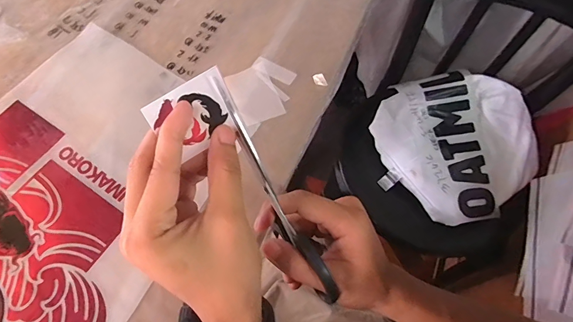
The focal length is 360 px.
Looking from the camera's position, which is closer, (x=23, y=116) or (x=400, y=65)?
(x=23, y=116)

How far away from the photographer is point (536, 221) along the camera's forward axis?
679mm

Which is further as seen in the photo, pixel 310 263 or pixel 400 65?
pixel 400 65

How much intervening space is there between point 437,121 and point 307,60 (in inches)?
17.52

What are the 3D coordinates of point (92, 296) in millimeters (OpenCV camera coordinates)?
(-168, 118, 292)

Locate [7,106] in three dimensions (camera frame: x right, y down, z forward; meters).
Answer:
(-0.301, -0.059, 0.365)

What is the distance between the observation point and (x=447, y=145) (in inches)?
29.97

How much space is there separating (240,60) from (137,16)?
0.145 m

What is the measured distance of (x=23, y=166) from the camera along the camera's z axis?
0.336 m

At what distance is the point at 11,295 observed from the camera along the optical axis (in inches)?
11.20

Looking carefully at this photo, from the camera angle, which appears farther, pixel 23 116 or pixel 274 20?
pixel 274 20

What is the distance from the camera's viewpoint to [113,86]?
0.387 metres

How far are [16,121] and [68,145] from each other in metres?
0.068

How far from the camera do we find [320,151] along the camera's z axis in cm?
124.2

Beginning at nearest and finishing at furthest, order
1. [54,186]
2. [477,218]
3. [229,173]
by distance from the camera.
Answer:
[229,173], [54,186], [477,218]

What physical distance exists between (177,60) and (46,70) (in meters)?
0.146

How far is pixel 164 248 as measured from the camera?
19.1 centimetres

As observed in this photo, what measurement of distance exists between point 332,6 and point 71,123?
33.3cm

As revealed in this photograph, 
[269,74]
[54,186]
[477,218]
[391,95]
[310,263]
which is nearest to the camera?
[310,263]

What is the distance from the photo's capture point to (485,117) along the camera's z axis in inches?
31.19

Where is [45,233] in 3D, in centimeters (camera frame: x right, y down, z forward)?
(-22.4, 6.7, 31.0)

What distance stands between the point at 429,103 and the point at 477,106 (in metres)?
0.098

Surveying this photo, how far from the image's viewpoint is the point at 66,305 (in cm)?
28.7
